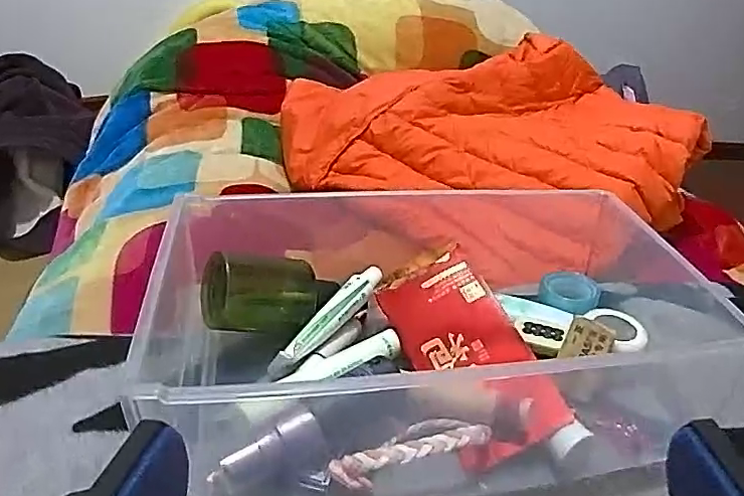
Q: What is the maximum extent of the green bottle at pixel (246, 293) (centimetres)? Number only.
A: 6.7
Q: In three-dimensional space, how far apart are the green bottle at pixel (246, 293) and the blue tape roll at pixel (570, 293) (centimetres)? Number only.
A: 19.9
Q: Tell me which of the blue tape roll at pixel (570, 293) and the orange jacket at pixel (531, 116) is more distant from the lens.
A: orange jacket
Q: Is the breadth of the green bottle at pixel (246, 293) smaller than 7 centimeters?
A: yes
